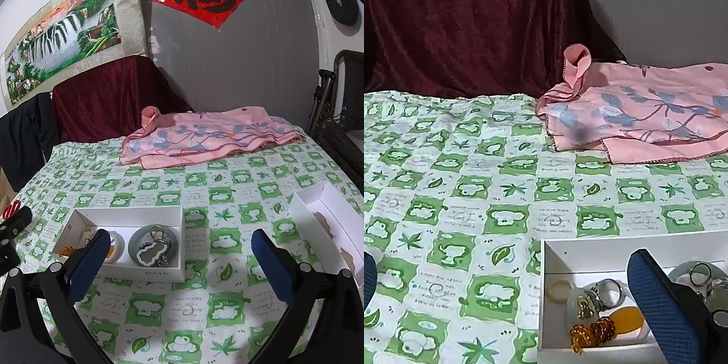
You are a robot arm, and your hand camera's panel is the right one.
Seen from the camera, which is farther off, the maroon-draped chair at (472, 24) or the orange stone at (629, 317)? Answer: the maroon-draped chair
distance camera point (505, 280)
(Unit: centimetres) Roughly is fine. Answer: 26 centimetres
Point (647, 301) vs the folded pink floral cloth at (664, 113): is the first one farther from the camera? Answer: no
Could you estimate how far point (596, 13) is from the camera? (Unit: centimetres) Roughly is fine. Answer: 67 centimetres
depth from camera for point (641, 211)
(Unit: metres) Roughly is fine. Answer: 0.33 metres
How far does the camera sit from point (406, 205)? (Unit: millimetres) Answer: 334 millimetres
